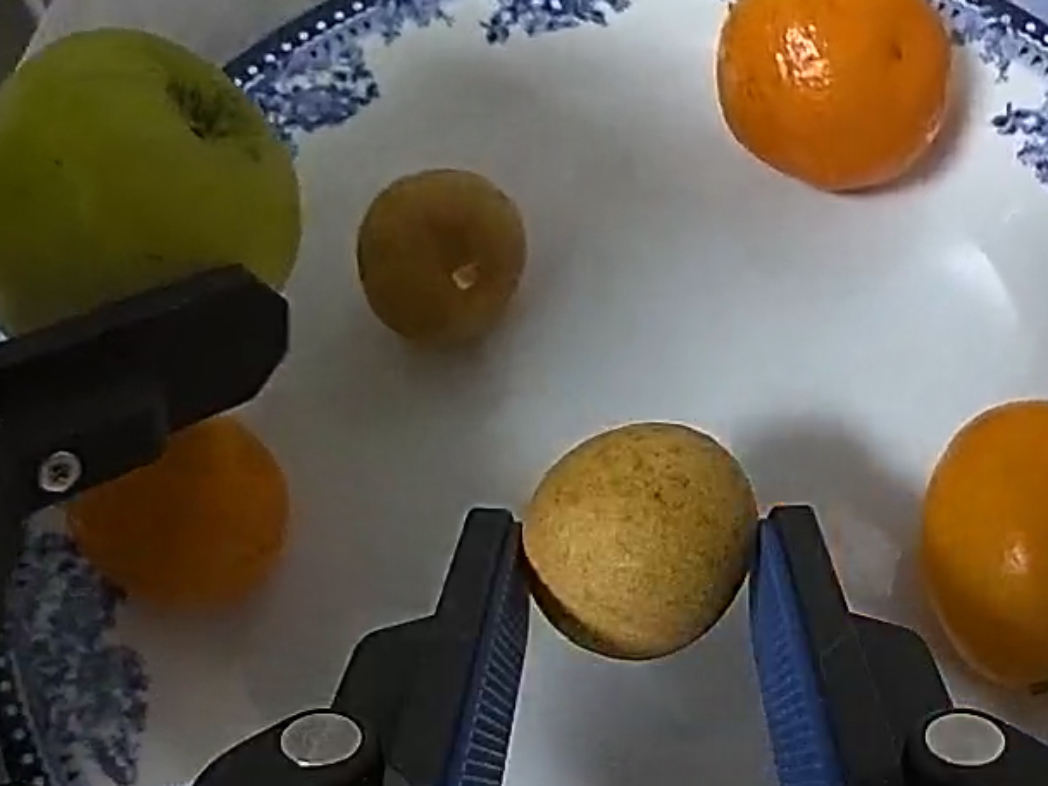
If the green apple at (119, 168) marks the destination, how far should the brownish-yellow round fruit at (645, 517) travel left/right, up/down and forward/back as the camera sees it?
(a) 66 mm right / 38 mm up / 16 mm forward
(b) 66 mm left / 38 mm up / 16 mm forward
(c) 66 mm left / 38 mm down / 16 mm forward
(d) 66 mm right / 38 mm down / 16 mm forward
b
I'm curious, is the brownish-yellow round fruit at (645, 517) narrower than 10 mm?
(a) Yes
(b) No
b
